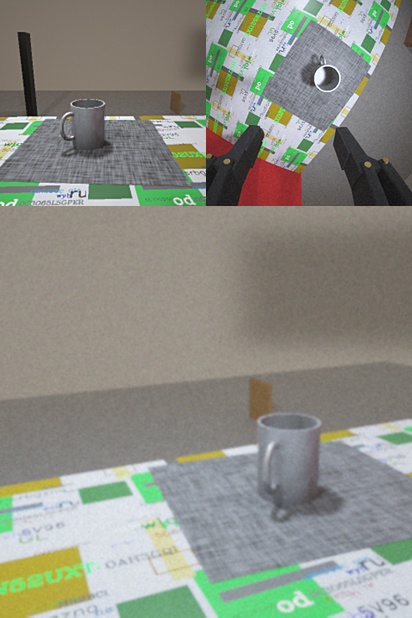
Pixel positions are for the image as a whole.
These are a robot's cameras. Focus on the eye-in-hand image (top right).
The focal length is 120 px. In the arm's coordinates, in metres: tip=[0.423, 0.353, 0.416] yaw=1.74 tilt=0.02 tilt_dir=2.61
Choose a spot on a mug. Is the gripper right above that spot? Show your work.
Mug: pixel (325, 76)
Spot straight below the gripper: (297, 80)
Error right in the image: about 0.112 m
Error up in the image: about 0.019 m
Image right, in the arm's axes = (cos(yaw), sin(yaw)) = (cos(1.74), sin(1.74)) = (-0.168, 0.986)
Image up, in the arm's axes = (-sin(yaw), cos(yaw)) = (-0.986, -0.168)
Move = error right * image right + error up * image up = 0.112 * (-0.168, 0.986) + 0.019 * (-0.986, -0.168) = (-0.038, 0.107) m
New position = tip + move = (0.423, 0.353) + (-0.038, 0.107) = (0.385, 0.460) m
Length of the move = sqrt((-0.038)^2 + 0.107^2) = 0.114 m
Lined up (within 0.02 m)? 0.114 >= 0.02, so no
